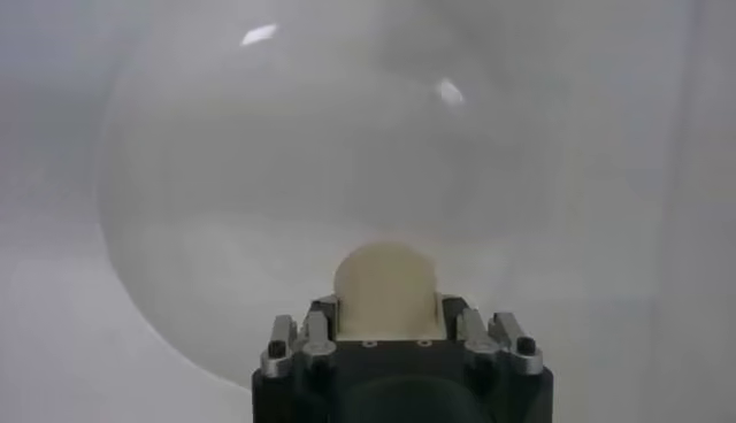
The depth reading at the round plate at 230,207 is 28.1 centimeters.
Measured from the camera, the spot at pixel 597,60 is 33.3 centimeters away.
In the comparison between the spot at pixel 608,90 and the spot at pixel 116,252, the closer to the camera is the spot at pixel 116,252.
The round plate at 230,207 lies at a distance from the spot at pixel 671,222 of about 40.7 centimeters.
